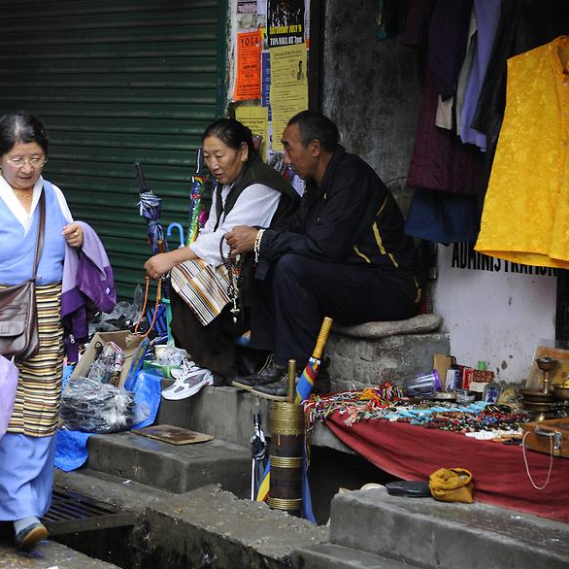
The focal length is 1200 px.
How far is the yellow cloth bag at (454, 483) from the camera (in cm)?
492.6
